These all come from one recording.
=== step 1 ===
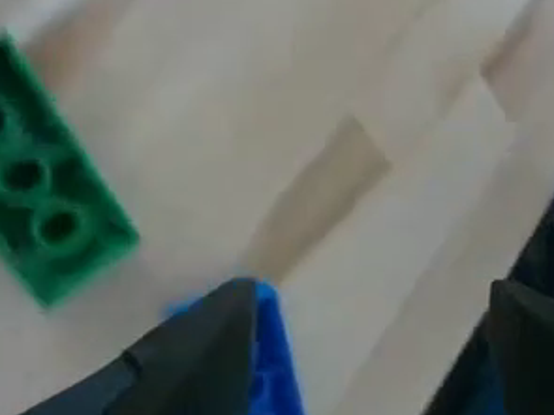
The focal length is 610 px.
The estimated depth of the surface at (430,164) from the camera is 0.264 m.
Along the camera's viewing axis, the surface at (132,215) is 0.198 m out.
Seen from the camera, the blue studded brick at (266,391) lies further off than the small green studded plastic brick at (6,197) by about 0.051 m.
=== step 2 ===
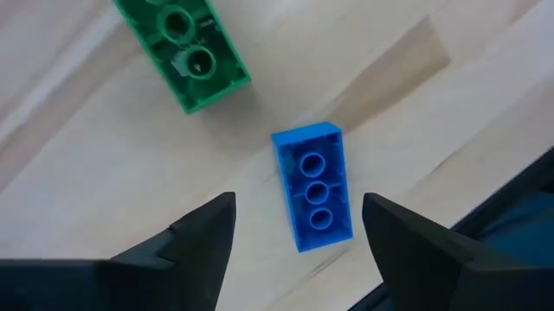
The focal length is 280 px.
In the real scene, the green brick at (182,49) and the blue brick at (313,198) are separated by 0.095 m, point to point.
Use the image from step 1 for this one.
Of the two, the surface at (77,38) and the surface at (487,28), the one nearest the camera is the surface at (77,38).
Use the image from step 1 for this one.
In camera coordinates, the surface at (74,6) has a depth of 0.180 m.
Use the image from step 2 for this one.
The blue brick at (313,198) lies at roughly 0.150 m from the camera.
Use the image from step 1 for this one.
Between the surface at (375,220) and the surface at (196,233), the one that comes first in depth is the surface at (196,233).
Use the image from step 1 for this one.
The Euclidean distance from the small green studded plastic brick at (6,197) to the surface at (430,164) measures 0.173 m.
